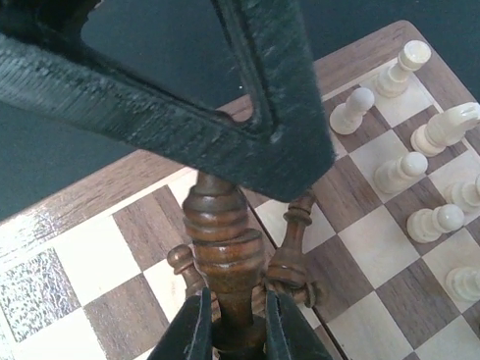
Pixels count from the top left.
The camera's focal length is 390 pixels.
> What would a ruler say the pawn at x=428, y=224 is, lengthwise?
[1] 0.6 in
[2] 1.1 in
2
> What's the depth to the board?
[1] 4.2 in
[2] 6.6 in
2
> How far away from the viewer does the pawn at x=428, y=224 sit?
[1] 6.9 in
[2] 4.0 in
1
